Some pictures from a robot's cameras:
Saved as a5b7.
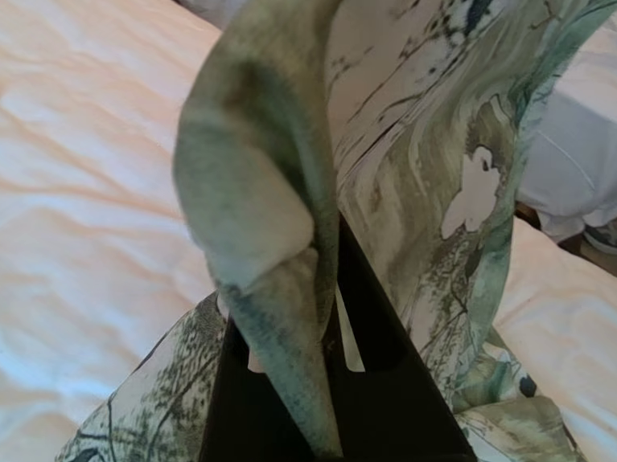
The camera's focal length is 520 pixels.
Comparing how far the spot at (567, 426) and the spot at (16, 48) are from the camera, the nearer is the spot at (567, 426).
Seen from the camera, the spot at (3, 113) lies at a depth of 0.458 m.
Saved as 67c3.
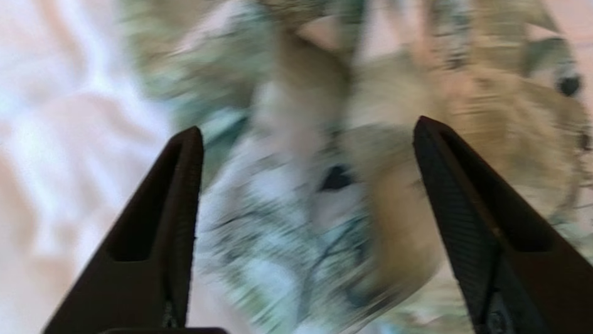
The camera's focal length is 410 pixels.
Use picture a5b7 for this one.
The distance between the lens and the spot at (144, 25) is 0.614 m.
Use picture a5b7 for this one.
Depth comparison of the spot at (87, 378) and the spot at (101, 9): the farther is the spot at (101, 9).
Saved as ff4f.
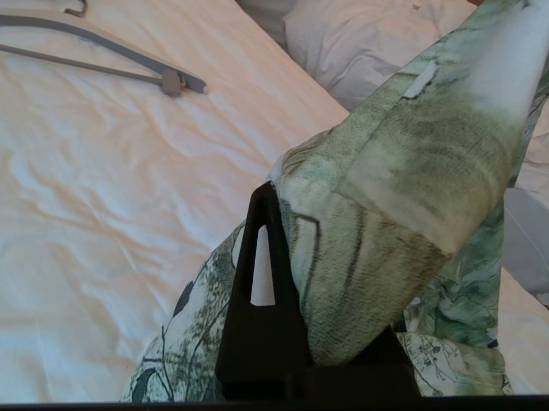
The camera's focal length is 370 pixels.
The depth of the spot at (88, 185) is 0.408 m.
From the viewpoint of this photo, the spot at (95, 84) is 0.512 m away.
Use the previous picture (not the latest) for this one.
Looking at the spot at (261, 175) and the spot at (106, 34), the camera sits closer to the spot at (261, 175).
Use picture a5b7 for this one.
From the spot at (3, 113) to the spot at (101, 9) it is 0.219 m.
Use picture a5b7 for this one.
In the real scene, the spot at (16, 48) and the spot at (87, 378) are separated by 0.372 m, point to point.
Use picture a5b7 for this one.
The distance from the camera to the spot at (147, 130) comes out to 0.508 m.
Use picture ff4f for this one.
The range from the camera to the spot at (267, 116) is 0.644 m.
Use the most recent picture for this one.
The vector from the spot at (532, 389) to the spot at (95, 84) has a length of 0.713 m.
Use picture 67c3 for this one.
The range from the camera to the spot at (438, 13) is 0.177 m.
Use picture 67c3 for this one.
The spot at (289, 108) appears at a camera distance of 0.167 m.
